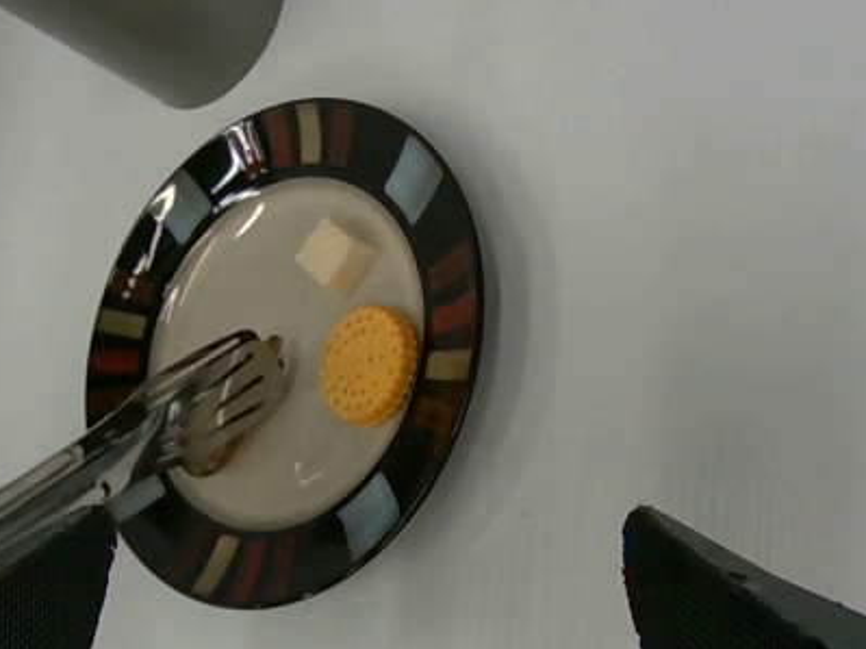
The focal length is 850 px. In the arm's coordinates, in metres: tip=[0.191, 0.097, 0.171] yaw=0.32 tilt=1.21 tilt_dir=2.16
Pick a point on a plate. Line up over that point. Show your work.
Plate: pixel (317, 495)
Spot straight below the gripper: (648, 564)
Gap right in the picture ≈ -0.130 m
Gap up in the picture ≈ 0.030 m
Picture right, in the arm's axes = (cos(yaw), sin(yaw)) = (cos(0.32), sin(0.32)) = (0.949, 0.315)
Picture up, in the arm's axes = (-sin(yaw), cos(yaw)) = (-0.315, 0.949)
Move = gap right × picture right + gap up × picture up = -0.130 × (0.949, 0.315) + 0.030 × (-0.315, 0.949) = (-0.133, -0.012) m
Goal = tip + move = (0.191, 0.097) + (-0.133, -0.012) = (0.058, 0.085) m
Distance to move = √((-0.133)² + (-0.012)²) = 0.134 m
Lined up to begin with (within 0.02 m)? 0.134 ≥ 0.02, so no
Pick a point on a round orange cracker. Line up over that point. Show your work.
Round orange cracker: pixel (370, 350)
Spot straight below the gripper: (648, 564)
Gap right in the picture ≈ -0.097 m
Gap up in the picture ≈ 0.084 m
Picture right, in the arm's axes = (cos(yaw), sin(yaw)) = (cos(0.32), sin(0.32)) = (0.949, 0.315)
Picture up, in the arm's axes = (-sin(yaw), cos(yaw)) = (-0.315, 0.949)
Move = gap right × picture right + gap up × picture up = -0.097 × (0.949, 0.315) + 0.084 × (-0.315, 0.949) = (-0.119, 0.049) m
Goal = tip + move = (0.191, 0.097) + (-0.119, 0.049) = (0.072, 0.146) m
Distance to move = √((-0.119)² + 0.049²) = 0.129 m
Lined up to begin with (within 0.02 m)? 0.129 ≥ 0.02, so no
